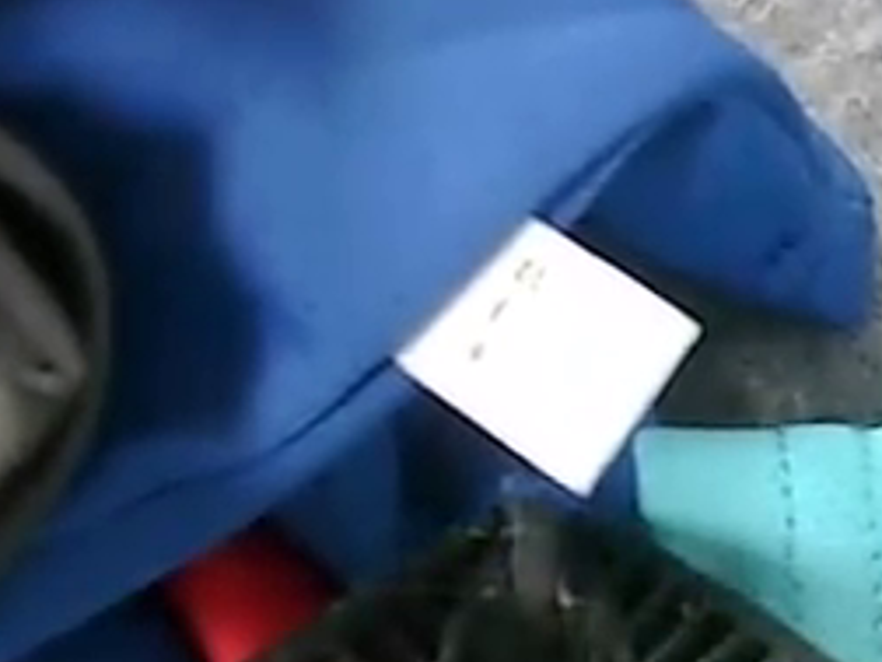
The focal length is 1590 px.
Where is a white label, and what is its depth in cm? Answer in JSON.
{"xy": [544, 352], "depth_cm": 10.8}
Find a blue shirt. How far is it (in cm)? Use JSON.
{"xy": [344, 85], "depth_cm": 11.4}
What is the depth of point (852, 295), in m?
0.146
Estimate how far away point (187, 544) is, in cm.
10.9
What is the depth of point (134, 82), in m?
0.114
